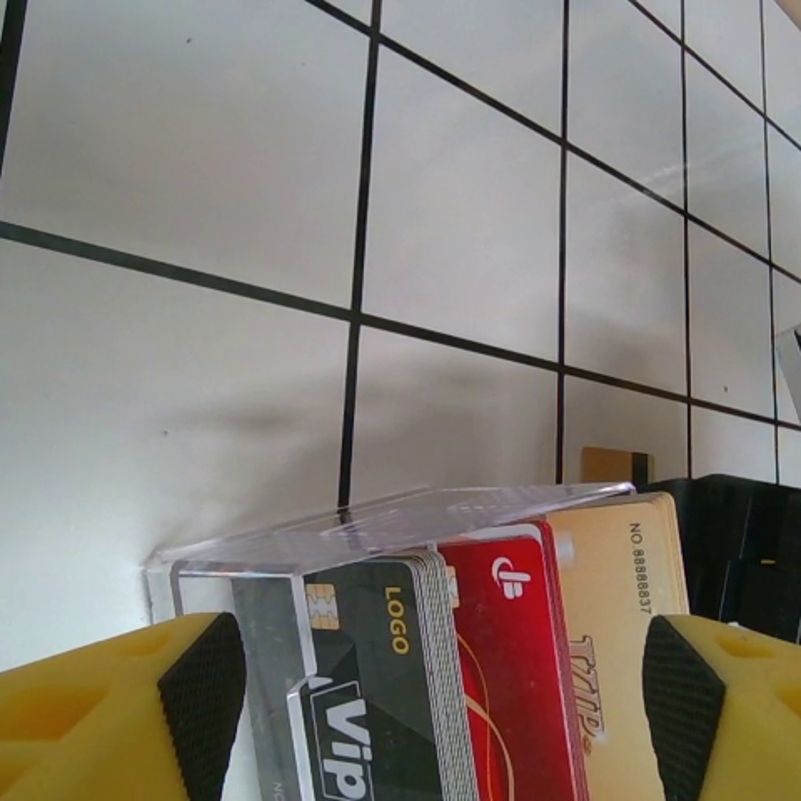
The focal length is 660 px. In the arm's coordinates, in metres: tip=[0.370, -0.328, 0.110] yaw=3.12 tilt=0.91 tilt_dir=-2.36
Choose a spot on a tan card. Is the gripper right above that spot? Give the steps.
Tan card: pixel (621, 554)
Where the gripper would land: (194, 583)
Error right in the picture ≈ 0.091 m
Error up in the picture ≈ 0.005 m
Picture right, in the arm's axes = (cos(yaw), sin(yaw)) = (cos(3.12), sin(3.12)) = (-1.000, 0.022)
Picture up, in the arm's axes = (-sin(yaw), cos(yaw)) = (-0.022, -1.000)
Move = error right · picture right + error up · picture up = 0.091 · (-1.000, 0.022) + 0.005 · (-0.022, -1.000) = (-0.091, -0.003) m
Goal = tip + move = (0.370, -0.328) + (-0.091, -0.003) = (0.279, -0.331) m
Length of the move = √((-0.091)² + (-0.003)²) = 0.091 m
Lined up (within 0.02 m)? 0.091 ≥ 0.02, so no
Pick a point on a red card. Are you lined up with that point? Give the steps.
Red card: pixel (509, 618)
Where the gripper would land: (194, 583)
Error right in the picture ≈ 0.061 m
Error up in the picture ≈ -0.010 m
Picture right, in the arm's axes = (cos(yaw), sin(yaw)) = (cos(3.12), sin(3.12)) = (-1.000, 0.022)
Picture up, in the arm's axes = (-sin(yaw), cos(yaw)) = (-0.022, -1.000)
Move = error right · picture right + error up · picture up = 0.061 · (-1.000, 0.022) + (-0.010) · (-0.022, -1.000) = (-0.061, 0.011) m
Goal = tip + move = (0.370, -0.328) + (-0.061, 0.011) = (0.309, -0.317) m
Length of the move = √((-0.061)² + 0.011²) = 0.062 m
Lined up (within 0.02 m)? 0.062 ≥ 0.02, so no
